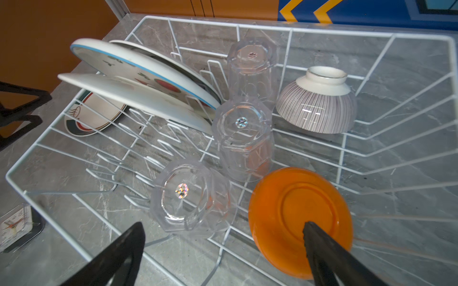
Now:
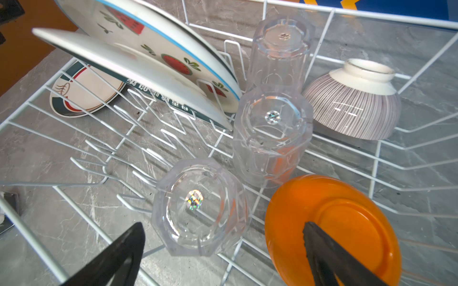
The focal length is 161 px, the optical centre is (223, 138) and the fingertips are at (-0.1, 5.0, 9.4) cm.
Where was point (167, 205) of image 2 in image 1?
[162, 197]
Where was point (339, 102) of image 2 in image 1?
[304, 104]
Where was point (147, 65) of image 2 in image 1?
[141, 93]
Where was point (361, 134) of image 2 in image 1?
[323, 129]
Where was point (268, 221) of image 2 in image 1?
[251, 209]
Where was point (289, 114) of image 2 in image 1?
[254, 119]
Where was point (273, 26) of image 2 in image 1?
[244, 47]
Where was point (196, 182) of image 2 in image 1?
[183, 178]
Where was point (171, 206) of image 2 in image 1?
[164, 196]
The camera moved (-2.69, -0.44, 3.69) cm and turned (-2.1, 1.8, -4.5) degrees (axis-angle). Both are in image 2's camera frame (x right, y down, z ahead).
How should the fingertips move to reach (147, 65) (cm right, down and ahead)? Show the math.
In image 1: (141, 93)
Lens distortion: small
Without the rotation = (141, 93) rotated by (2.1, -1.8, 4.5) degrees = (138, 79)
Parallax in y = 79 − 65 = 14 px
Pixels from centre = 79 − 138 = -59 px
Depth = (focal length × move down − pixels from centre × move ahead) / parallax = (161 × (-0.44) − (-59) × 3.69) / 14 = (-70.84 − (-217.71)) / 14 = 146.87 / 14 = 10.5 cm
Right of the camera ≈ -5.0 cm
Down from the camera ≈ -4.4 cm
From the fingertips = (right, down, depth) − fingertips = (-5.0, -4.4, 10.5) − (-0.1, 5.0, 9.4) = (-4.9, -9.4, 1.1) cm
Between the fingers? no
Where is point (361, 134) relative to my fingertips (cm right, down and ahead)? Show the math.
In image 1: (323, 129)
Lens distortion: small
Without the rotation = (323, 129) rotated by (2.1, -1.8, 4.5) degrees = (317, 131)
Parallax in x = 317 − 361 = -44 px
Pixels from centre = 317 − 223 = 94 px
Depth = (focal length × move right − pixels from centre × move ahead) / parallax = (161 × (-2.69) − 94 × 3.69) / (-44) = (-433.09 − 346.86) / (-44) = -779.95 / (-44) = 17.7 cm
Right of the camera = (x − centre x) × depth / focal length = (361 − 223) × 17.7 / 161 = 15.2 cm
Down from the camera = (y − centre y) × depth / focal length = (134 − 138) × 17.7 / 161 = -0.4 cm
From the fingertips = (right, down, depth) − fingertips = (15.2, -0.4, 17.7) − (-0.1, 5.0, 9.4) = (15.3, -5.4, 8.3) cm
Between the fingers? no
